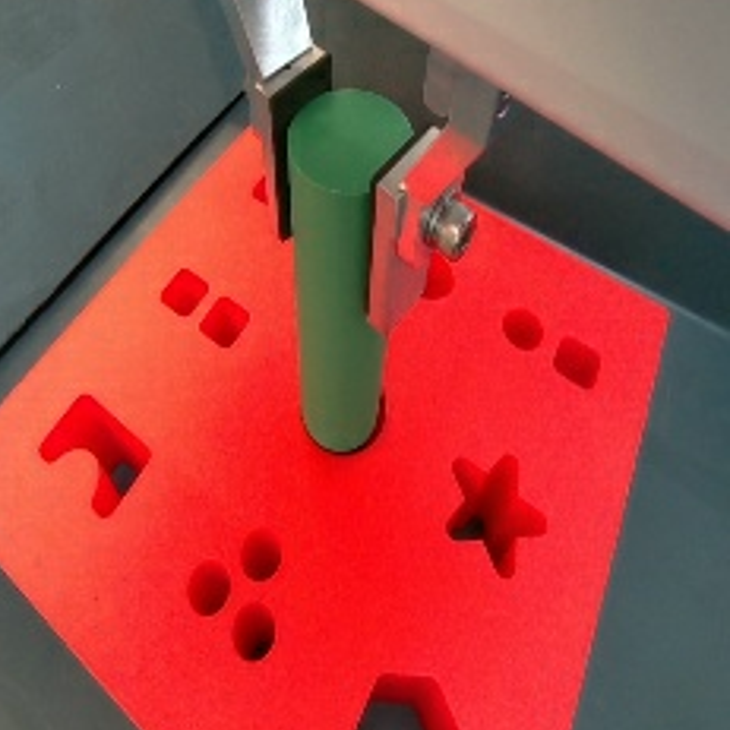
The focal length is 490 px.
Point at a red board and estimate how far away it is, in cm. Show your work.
Pixel: (156, 488)
Endpoints: (20, 388), (608, 571)
Apparent size = √((608 - 20)² + (571 - 388)²) = 616 px
True size ≈ 23.9 cm
Distance = focal length · true size / apparent size = 490 · 23.9 / 616 = 19.0 cm
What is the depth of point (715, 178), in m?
0.06
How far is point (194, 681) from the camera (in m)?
0.16
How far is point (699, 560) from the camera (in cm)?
22.4
